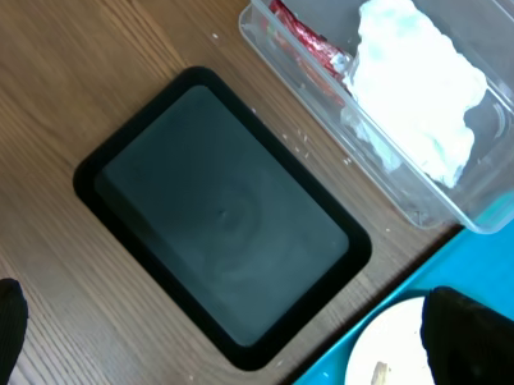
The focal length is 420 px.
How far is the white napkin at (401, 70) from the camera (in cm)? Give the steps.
Physical size ≈ 17.6 cm
Edge pixels: (359, 28), (473, 142)
Size in pixels = sqrt((473 - 359)^2 + (142 - 28)^2) = 161 px
Distance from the camera = focal length * physical size / size in pixels = 420 * 17.6 / 161 = 45.9 cm
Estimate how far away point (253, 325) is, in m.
0.439
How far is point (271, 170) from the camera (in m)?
0.458
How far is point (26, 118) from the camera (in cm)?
45.5
